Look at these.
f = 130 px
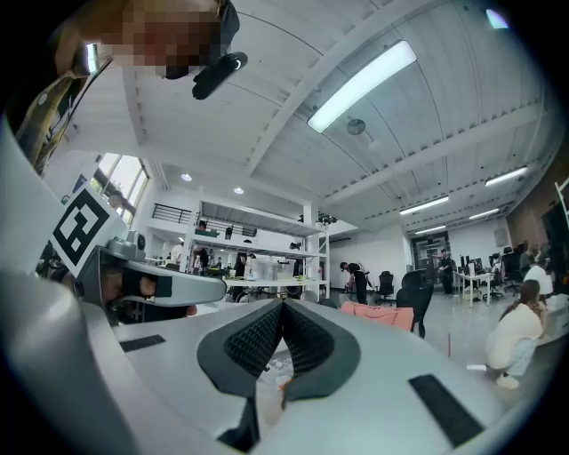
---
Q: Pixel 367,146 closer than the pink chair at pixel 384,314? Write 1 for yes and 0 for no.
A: 0
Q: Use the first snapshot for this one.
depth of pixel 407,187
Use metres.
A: 2.18 metres.
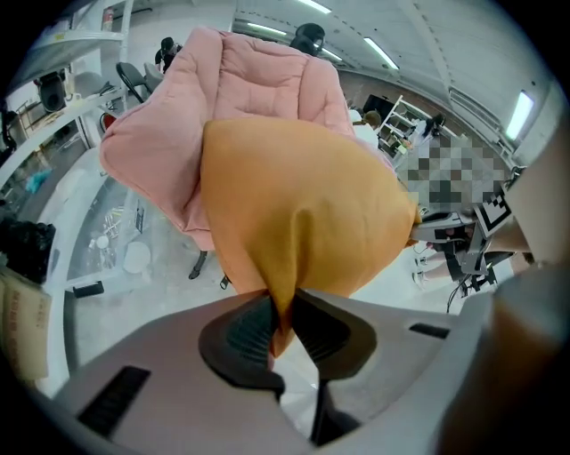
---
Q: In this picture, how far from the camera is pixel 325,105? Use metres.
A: 0.42 metres.
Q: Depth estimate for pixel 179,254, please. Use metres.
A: 0.56 metres.
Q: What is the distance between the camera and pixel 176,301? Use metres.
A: 0.44 metres.
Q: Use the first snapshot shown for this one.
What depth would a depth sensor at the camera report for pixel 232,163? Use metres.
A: 2.11 metres.
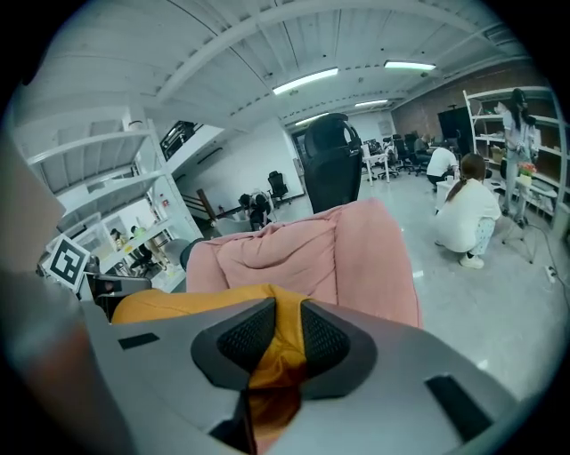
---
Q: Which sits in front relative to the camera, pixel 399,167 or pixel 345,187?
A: Pixel 345,187.
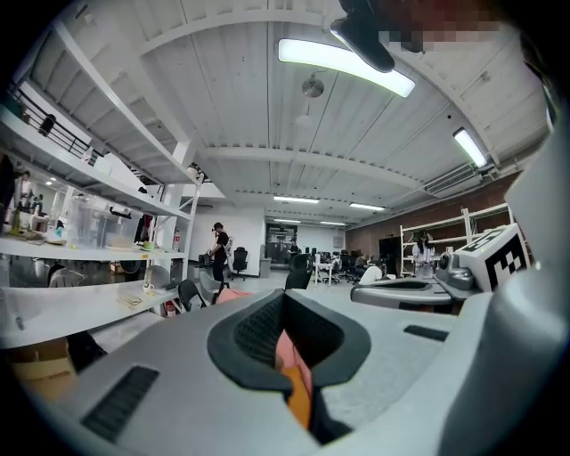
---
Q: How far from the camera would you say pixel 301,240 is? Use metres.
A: 5.13 metres.
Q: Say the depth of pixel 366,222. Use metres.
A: 4.93 metres.
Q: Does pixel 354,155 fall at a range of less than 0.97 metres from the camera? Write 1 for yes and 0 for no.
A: 0
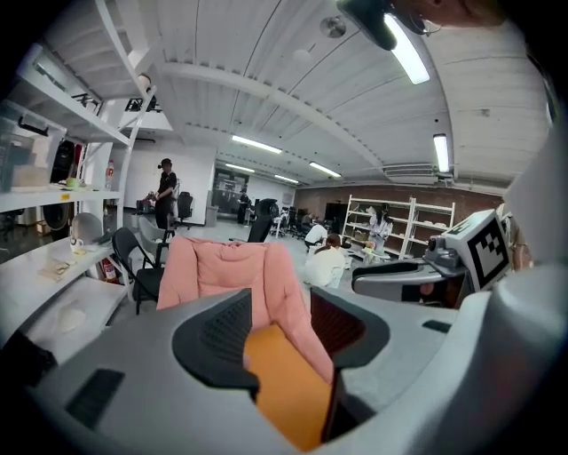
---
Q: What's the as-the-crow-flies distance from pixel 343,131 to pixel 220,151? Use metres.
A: 4.18 metres.
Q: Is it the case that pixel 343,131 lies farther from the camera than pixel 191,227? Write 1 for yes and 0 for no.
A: 0
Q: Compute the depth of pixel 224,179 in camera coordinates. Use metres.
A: 4.90 metres.
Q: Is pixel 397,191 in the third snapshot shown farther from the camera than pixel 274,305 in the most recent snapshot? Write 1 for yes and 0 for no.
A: 1
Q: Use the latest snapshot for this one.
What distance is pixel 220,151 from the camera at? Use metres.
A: 4.33 metres.
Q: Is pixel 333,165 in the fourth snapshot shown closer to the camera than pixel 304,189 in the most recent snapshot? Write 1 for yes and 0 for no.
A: 1
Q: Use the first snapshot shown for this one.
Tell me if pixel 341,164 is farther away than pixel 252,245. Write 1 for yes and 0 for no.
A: 1
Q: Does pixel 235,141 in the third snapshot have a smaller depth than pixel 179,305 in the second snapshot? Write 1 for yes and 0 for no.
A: 0
